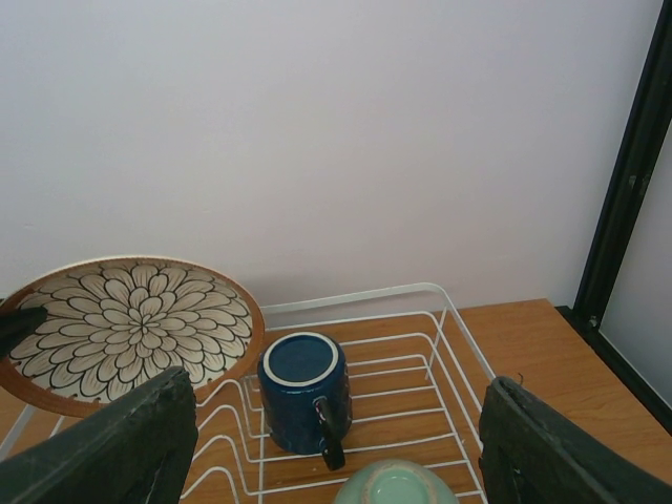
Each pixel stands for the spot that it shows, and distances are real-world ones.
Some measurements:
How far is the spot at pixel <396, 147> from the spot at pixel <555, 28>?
roughly 8.0 inches

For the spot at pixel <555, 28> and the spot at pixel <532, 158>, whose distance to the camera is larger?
The spot at pixel <532, 158> is more distant.

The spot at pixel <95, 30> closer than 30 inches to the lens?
yes

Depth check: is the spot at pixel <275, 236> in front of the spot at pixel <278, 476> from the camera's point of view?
no

